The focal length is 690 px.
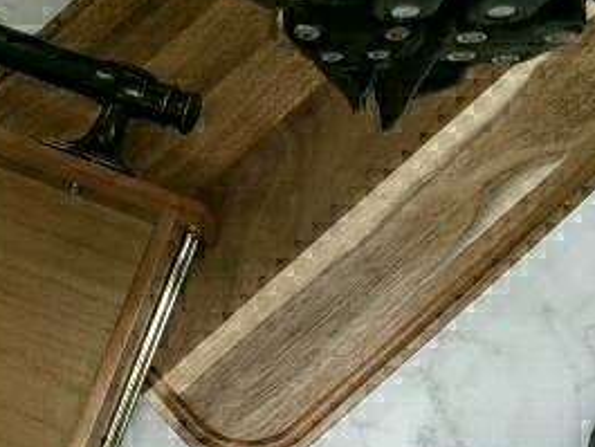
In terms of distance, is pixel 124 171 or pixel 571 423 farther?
pixel 571 423

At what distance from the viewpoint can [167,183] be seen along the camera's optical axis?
43.9 centimetres

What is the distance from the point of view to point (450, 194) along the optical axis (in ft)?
1.453

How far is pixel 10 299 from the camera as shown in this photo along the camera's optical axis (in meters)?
0.407

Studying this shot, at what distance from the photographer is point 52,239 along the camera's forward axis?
1.354 feet

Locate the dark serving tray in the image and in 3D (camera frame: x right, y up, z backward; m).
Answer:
(416, 250), at (0.074, -0.017, -0.438)

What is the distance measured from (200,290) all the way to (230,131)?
0.342 ft

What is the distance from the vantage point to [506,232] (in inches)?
17.38

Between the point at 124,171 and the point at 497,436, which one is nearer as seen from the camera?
the point at 124,171

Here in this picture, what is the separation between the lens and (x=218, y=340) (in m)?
0.425

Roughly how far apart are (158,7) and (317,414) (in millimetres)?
280

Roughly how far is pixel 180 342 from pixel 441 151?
20.2 centimetres

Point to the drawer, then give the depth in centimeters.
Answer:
(41, 308), 40.7 centimeters

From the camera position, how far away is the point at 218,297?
0.429 meters

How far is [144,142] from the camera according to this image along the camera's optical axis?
442 mm

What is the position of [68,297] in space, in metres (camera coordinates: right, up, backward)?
(-0.138, -0.045, -0.408)

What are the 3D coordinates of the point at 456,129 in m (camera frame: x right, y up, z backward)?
(0.100, 0.059, -0.448)

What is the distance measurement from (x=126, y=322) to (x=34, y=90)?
197 mm

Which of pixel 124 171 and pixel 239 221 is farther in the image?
pixel 239 221
